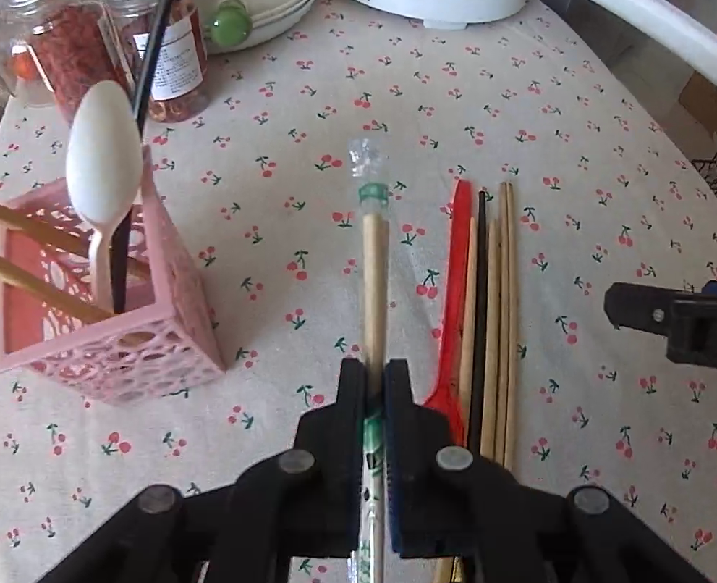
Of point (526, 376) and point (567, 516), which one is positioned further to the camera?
point (526, 376)

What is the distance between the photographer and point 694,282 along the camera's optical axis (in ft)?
0.828

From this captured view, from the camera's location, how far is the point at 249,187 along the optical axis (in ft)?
0.890

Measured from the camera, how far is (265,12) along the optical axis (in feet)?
0.952

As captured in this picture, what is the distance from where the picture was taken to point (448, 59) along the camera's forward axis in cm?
33.6

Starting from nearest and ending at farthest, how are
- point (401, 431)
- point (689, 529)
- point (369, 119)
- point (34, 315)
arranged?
1. point (401, 431)
2. point (34, 315)
3. point (689, 529)
4. point (369, 119)

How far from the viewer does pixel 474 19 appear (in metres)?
0.340

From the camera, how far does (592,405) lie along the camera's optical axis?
0.219 m

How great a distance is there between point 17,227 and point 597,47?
3.089ft

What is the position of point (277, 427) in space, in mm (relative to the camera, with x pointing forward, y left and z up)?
(212, 40, -68)

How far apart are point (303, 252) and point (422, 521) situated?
7.94 inches

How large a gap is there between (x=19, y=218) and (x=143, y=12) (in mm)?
153

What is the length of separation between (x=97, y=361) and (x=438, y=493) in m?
0.141

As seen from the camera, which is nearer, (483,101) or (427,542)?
(427,542)

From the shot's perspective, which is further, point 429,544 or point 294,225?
point 294,225

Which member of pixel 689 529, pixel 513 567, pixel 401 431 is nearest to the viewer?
pixel 513 567

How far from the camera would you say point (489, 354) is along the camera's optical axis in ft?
0.744

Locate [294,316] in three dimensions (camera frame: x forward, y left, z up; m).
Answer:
(0.238, 0.034, -0.013)

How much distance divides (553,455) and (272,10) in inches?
14.13

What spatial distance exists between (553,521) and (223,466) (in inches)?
6.99

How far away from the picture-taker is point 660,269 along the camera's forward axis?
25.8cm

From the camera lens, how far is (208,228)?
0.258 metres

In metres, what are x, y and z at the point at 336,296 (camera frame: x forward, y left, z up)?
(0.244, 0.012, -0.003)
